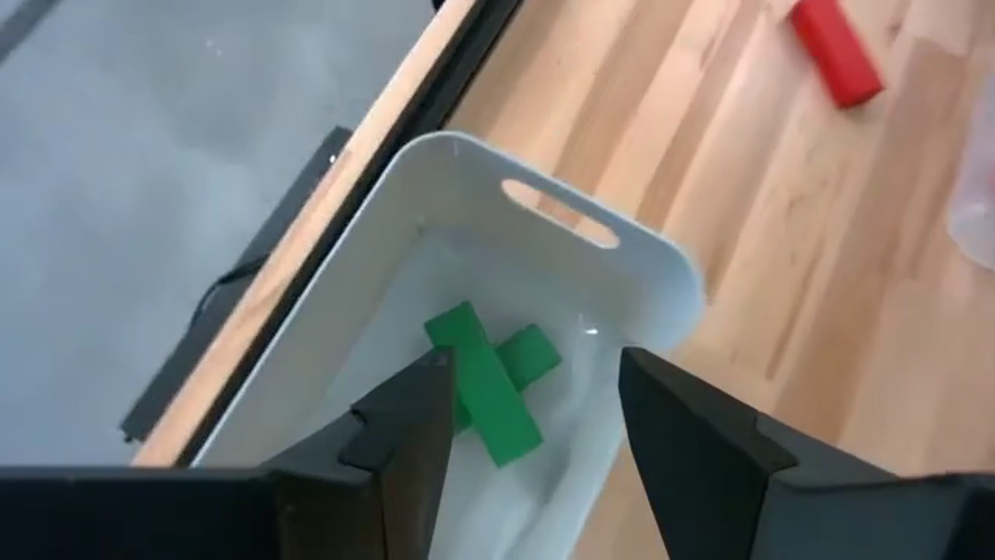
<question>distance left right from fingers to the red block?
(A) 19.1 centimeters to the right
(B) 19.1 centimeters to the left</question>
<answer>A</answer>
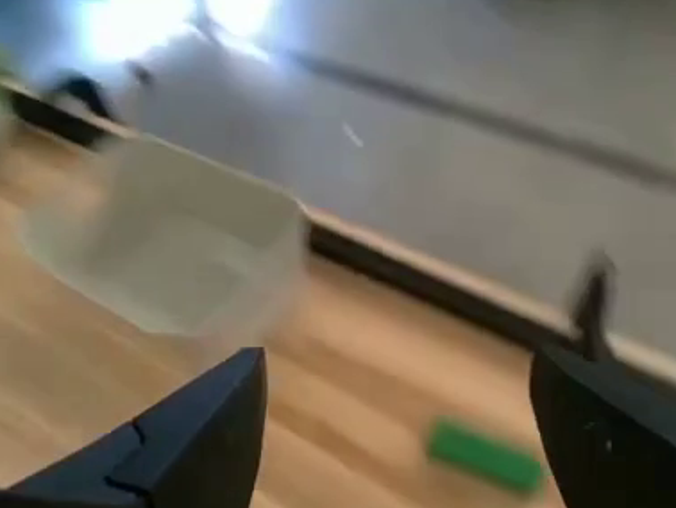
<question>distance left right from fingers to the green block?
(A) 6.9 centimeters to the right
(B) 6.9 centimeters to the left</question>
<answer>A</answer>
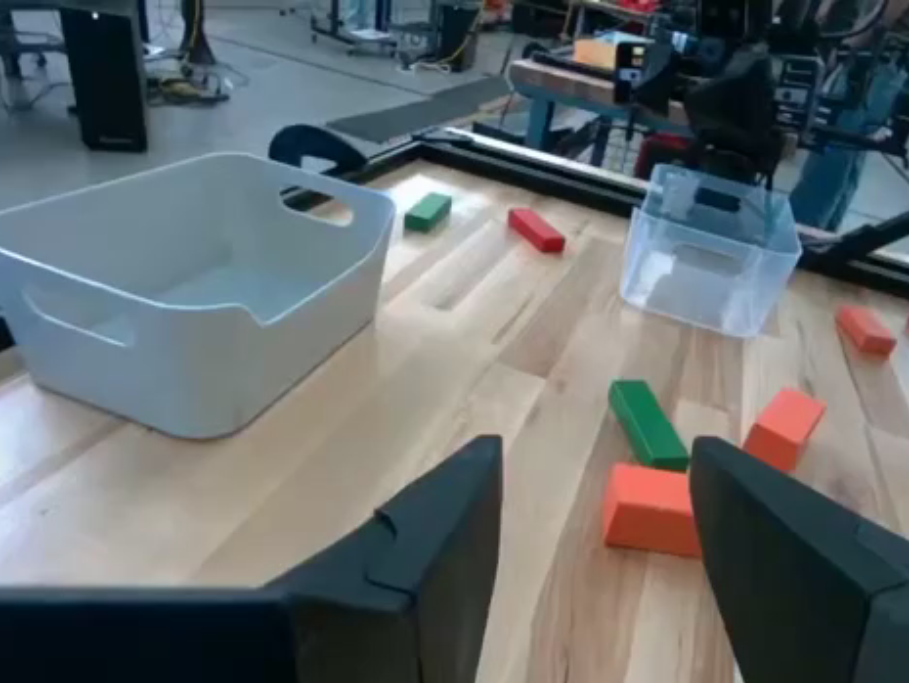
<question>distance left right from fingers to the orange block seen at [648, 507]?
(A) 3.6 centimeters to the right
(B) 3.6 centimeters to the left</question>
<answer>A</answer>
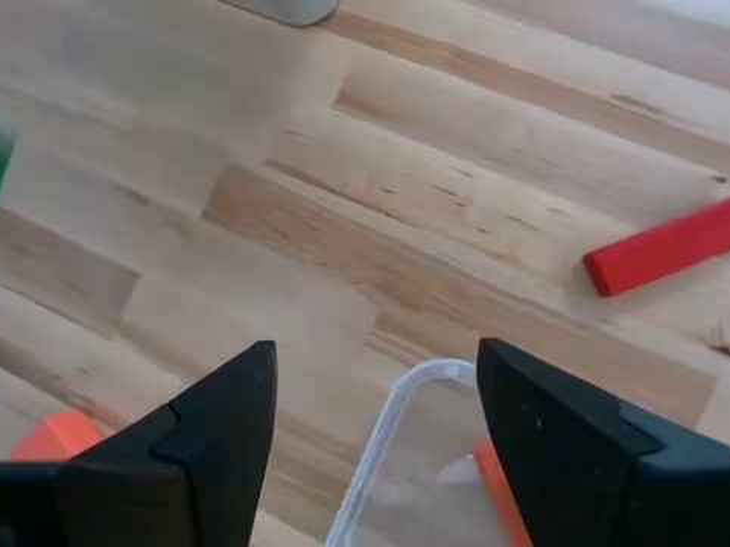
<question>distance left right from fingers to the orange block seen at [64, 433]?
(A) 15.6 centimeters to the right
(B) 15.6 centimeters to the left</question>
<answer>B</answer>
